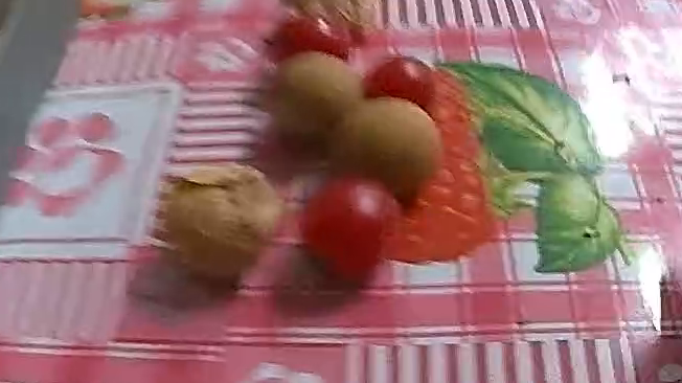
Query: Can you estimate how wide the cherry tomato @ <353, 211> actually is?
Result: 2.0 cm
Query: Find the depth of the cherry tomato @ <353, 211>.
Result: Its depth is about 14.8 cm.
